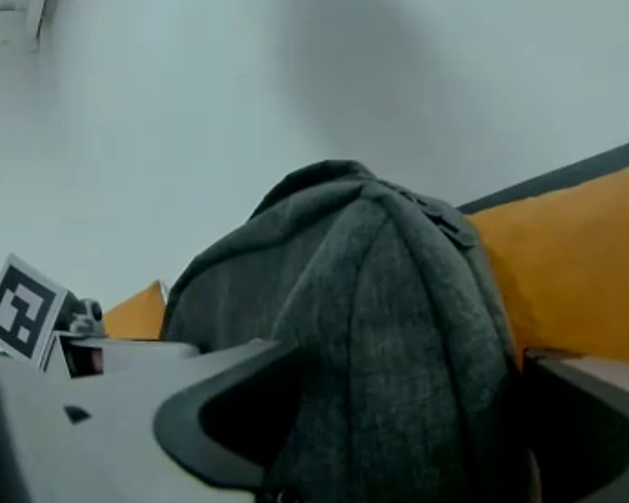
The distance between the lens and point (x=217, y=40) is 48.8 centimeters.
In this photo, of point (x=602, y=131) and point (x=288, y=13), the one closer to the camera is point (x=602, y=131).
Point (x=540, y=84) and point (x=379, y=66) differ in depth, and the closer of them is point (x=540, y=84).
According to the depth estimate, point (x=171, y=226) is 81.1 centimeters from the camera.
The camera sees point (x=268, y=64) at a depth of 44.0 centimeters.
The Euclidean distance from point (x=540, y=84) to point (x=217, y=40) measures 60.0 centimeters.
